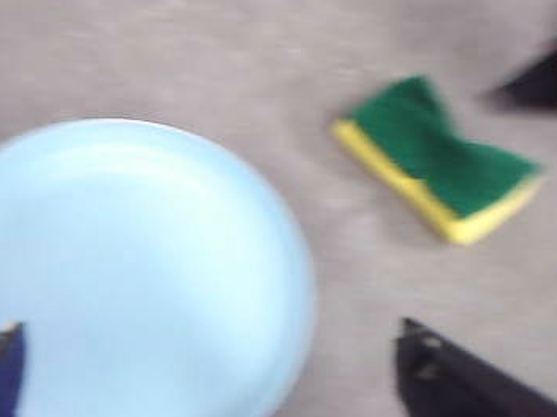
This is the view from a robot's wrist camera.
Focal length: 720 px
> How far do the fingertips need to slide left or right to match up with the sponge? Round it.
right by 0.14 meters
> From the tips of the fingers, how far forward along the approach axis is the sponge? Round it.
0.30 meters
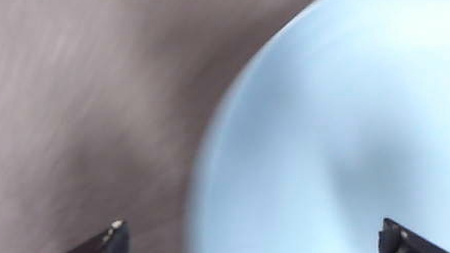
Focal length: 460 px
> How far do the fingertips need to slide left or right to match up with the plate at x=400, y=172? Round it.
right by 0.06 meters
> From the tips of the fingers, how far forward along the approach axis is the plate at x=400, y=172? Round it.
0.07 meters
